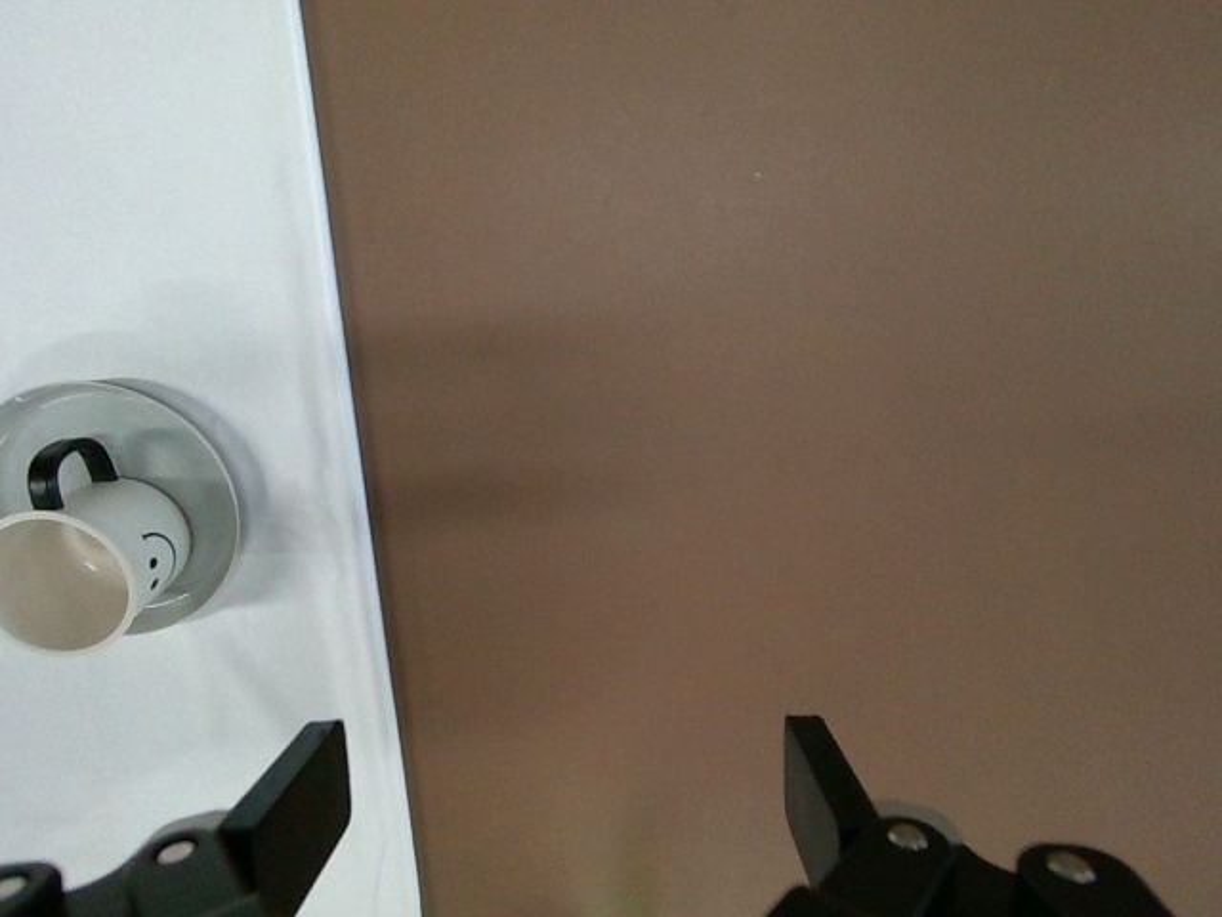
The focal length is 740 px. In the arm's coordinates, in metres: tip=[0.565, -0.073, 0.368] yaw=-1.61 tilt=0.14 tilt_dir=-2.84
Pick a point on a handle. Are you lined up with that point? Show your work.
Handle: at (44, 469)
Spot straight below the gripper: (569, 414)
Error right in the picture ≈ -0.320 m
Error up in the picture ≈ -0.014 m
Picture right, in the arm's axes = (cos(yaw), sin(yaw)) = (cos(-1.61), sin(-1.61)) = (-0.039, -0.999)
Picture up, in the arm's axes = (-sin(yaw), cos(yaw)) = (0.999, -0.039)
Move = error right · picture right + error up · picture up = -0.320 · (-0.039, -0.999) + (-0.014) · (0.999, -0.039) = (-0.002, 0.320) m
New position = tip + move = (0.565, -0.073) + (-0.002, 0.320) = (0.563, 0.247) m
Distance to move = √((-0.002)² + 0.320²) = 0.320 m
Lined up (within 0.02 m)? 0.320 ≥ 0.02, so no
